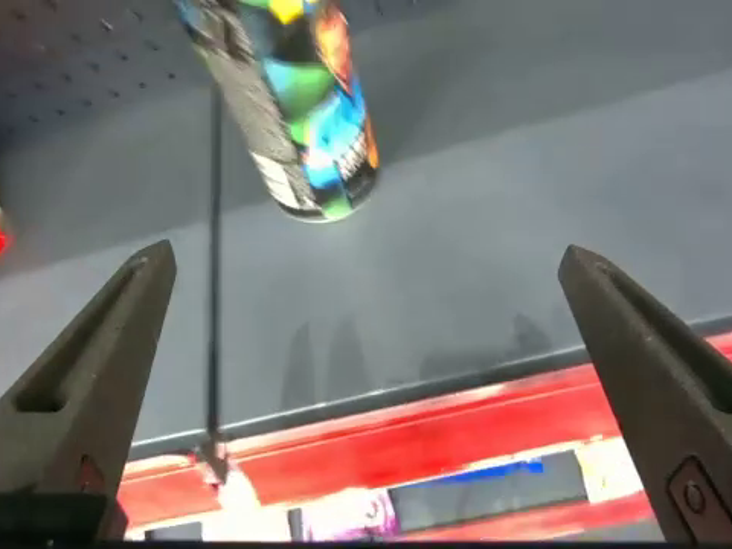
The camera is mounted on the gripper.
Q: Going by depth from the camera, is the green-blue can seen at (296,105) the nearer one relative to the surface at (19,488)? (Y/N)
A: N.
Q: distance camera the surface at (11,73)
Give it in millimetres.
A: 375
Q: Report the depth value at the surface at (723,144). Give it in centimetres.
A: 25.5
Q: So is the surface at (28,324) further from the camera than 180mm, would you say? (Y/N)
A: Y.
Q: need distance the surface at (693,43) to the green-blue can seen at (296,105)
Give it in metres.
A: 0.238
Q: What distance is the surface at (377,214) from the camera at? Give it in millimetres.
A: 275
